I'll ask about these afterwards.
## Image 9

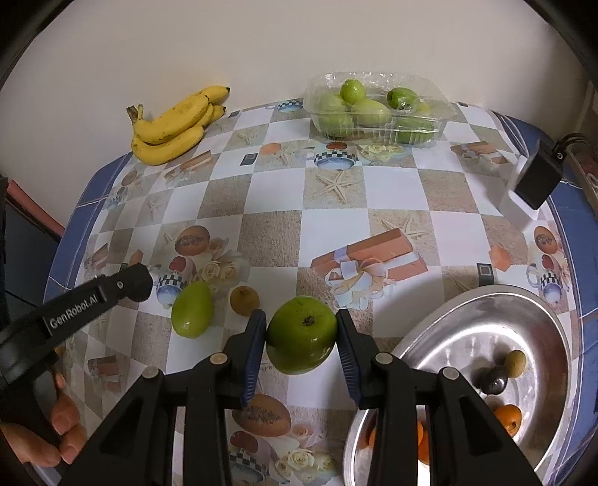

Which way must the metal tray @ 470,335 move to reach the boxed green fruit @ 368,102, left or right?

left

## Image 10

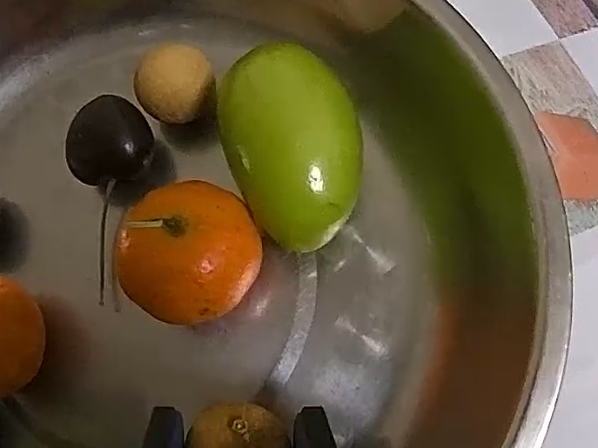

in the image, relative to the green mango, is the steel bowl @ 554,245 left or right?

right

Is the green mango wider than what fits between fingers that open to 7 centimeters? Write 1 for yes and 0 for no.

0

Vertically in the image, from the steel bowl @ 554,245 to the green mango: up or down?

up

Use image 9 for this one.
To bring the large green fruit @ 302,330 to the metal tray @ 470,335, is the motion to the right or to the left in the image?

right

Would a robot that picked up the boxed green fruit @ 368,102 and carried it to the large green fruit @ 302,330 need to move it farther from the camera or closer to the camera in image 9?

closer

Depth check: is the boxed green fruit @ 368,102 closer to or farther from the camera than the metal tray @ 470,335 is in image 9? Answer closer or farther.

farther

